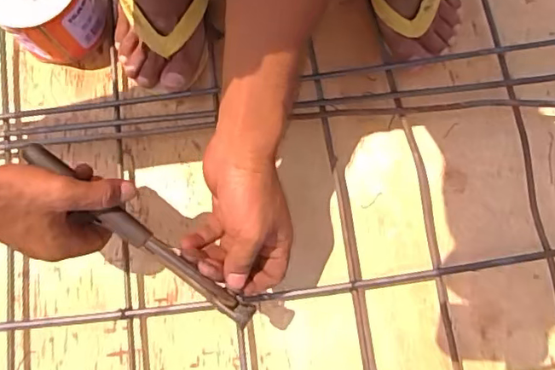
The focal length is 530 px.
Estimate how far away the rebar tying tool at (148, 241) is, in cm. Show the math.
Edge pixels: (21, 147), (249, 321)
True span across the line of sight ≈ 23.3 cm
Span in the image = √((249 - 21)² + (321 - 147)²) = 287 px
Distance = focal length · true span / span in the image = 530 · 23.3 / 287 = 43.0 cm
